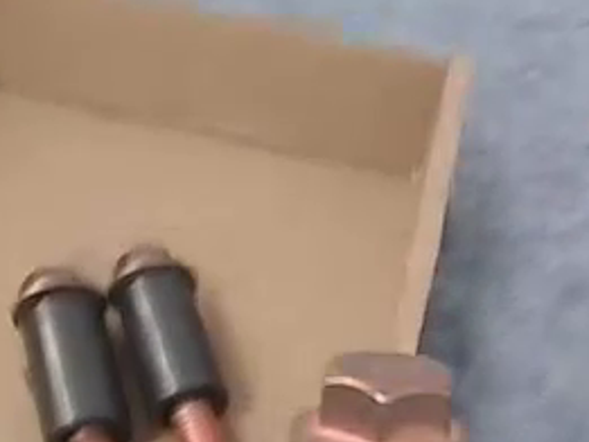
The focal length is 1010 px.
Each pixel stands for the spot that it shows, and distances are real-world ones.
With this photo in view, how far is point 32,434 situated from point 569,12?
283mm

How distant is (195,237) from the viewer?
31.4cm

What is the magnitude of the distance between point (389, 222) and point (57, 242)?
0.098 m

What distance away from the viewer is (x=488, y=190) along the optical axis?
0.334 metres

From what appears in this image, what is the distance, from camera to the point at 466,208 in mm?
327

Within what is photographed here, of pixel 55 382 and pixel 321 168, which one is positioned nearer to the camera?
pixel 55 382

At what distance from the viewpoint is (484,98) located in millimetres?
373

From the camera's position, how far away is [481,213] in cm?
32.5

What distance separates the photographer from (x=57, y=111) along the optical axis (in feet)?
1.161

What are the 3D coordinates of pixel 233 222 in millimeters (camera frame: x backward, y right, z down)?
(-319, -18, 1)

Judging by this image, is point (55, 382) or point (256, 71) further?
point (256, 71)

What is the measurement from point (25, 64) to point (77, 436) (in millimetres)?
149

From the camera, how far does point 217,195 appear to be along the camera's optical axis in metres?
0.328

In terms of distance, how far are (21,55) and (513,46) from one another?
18.2 cm

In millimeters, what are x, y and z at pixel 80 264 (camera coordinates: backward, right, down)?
(-303, -61, 13)

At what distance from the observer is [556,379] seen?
27.5 centimetres

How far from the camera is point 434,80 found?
30.4 cm

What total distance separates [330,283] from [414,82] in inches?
2.56

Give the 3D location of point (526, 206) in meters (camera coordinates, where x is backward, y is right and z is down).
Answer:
(-0.329, 0.076, -0.005)

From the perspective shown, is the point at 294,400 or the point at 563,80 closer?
the point at 294,400

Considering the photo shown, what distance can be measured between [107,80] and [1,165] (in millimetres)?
43
